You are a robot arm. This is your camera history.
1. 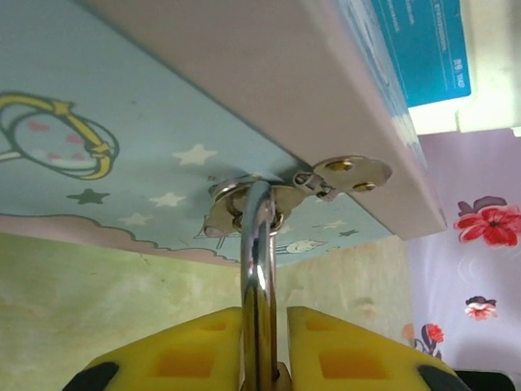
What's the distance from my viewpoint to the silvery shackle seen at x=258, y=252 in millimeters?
The depth is 68mm.
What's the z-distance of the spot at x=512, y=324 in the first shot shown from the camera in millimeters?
Depth: 579mm.
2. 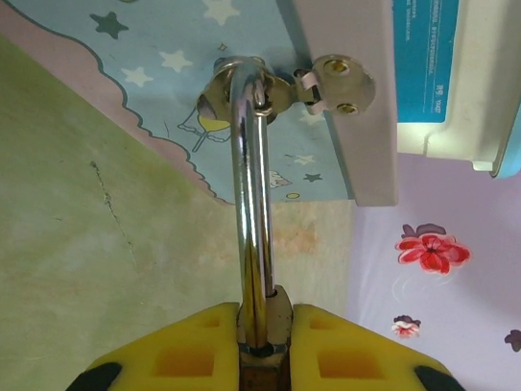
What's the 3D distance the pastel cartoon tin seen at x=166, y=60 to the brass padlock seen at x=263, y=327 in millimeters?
About 58mm.
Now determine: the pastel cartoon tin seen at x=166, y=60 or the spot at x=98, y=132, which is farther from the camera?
Farther: the spot at x=98, y=132
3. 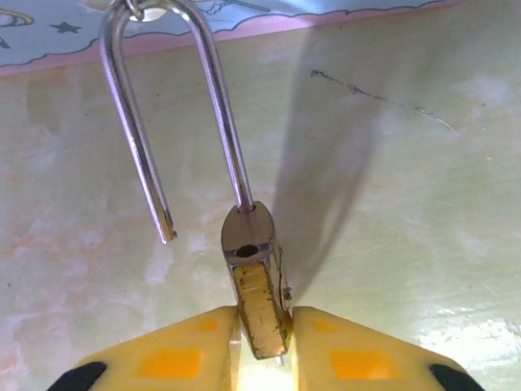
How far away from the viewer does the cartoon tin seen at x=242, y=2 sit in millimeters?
Close to 91mm.
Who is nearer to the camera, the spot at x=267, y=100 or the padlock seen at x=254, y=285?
The padlock seen at x=254, y=285 is closer.
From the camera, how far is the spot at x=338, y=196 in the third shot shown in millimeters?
About 109mm from the camera.
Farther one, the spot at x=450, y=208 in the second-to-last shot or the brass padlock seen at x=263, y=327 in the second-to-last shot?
That's the spot at x=450, y=208 in the second-to-last shot.
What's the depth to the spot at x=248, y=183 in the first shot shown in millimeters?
About 72mm.
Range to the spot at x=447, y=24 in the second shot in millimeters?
Close to 264mm.
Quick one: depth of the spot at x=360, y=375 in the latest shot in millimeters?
It's 74mm away.
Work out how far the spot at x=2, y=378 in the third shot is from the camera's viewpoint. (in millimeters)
The camera is 130mm from the spot at x=2, y=378 in the third shot.
